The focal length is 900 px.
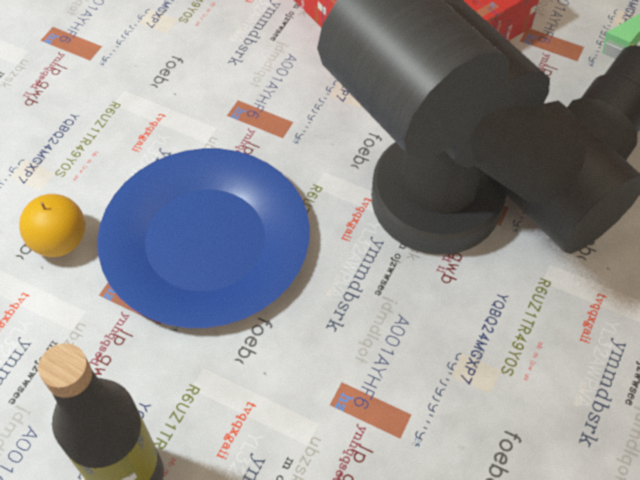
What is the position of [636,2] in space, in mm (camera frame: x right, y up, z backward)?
(373, 280, -1055)

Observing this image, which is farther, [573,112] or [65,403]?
[573,112]

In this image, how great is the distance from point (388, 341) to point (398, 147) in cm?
20.1

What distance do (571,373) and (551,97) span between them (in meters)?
0.325

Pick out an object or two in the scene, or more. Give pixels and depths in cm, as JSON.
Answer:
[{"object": "plate", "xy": [203, 238], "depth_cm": 88.0}]

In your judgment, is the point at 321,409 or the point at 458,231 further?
the point at 458,231

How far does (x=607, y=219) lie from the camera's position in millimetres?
852

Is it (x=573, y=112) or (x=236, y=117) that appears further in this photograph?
(x=236, y=117)

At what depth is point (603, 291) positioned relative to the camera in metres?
0.854

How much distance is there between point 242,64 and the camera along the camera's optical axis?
1004 millimetres

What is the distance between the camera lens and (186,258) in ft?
2.847

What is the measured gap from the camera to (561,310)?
84.3 cm

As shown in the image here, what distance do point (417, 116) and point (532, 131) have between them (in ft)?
0.502

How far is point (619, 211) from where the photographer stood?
0.857 meters

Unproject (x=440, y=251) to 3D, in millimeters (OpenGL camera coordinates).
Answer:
(116, -11, -865)

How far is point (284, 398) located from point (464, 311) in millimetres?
188

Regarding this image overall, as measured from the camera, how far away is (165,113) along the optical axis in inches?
38.07

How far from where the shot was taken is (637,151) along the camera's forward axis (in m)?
0.941
